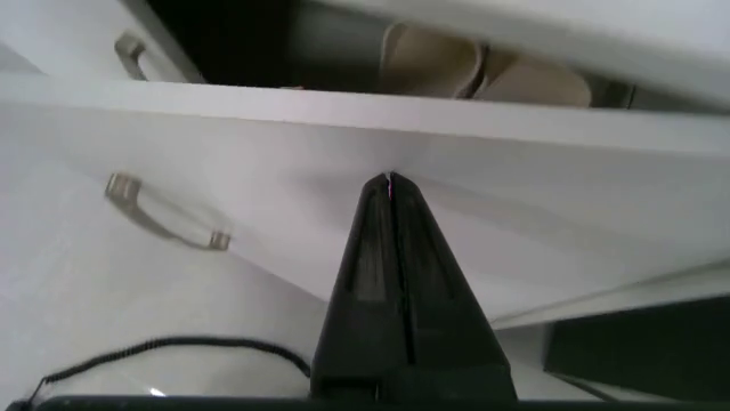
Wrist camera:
Prompt: Tell me the distance from the viewpoint to the spot at column 576, row 348. (in cm) Answer in a sentence.
Response: It's 79.5 centimetres away.

Prompt: I'd like to know the distance between the spot at column 576, row 348 and the spot at column 553, row 386. (in cm) Tell me briefly.
Response: Around 13.3 centimetres, point to point.

Prompt: Could you estimate how far the spot at column 553, row 386 is from the camera, in cm? Tell me briefly.
Response: 86.2 centimetres or so.

